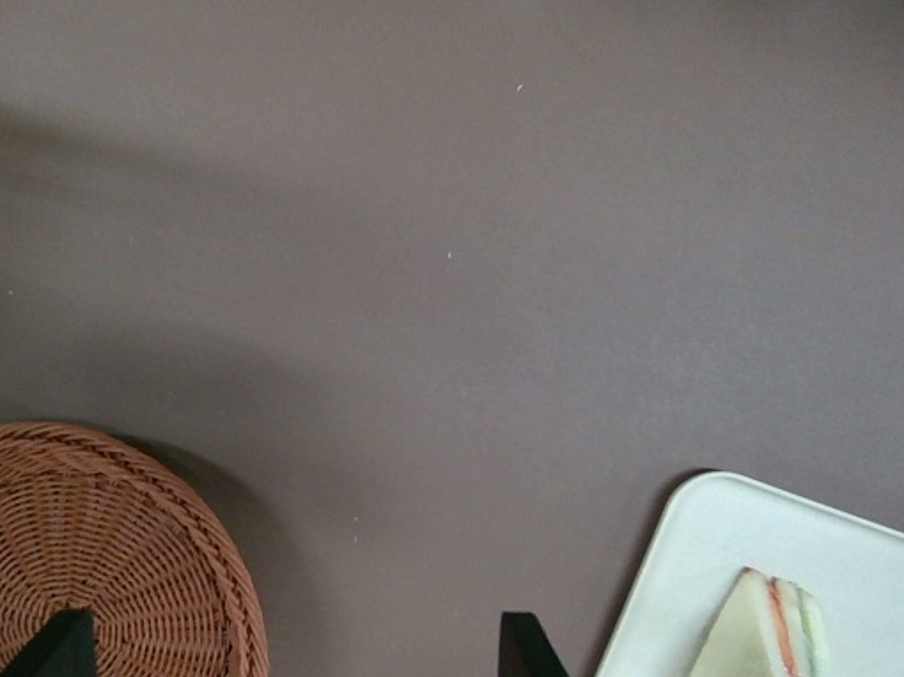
The forward distance from the fingertips along the tool axis to the woven basket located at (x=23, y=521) is 29.9 centimeters.
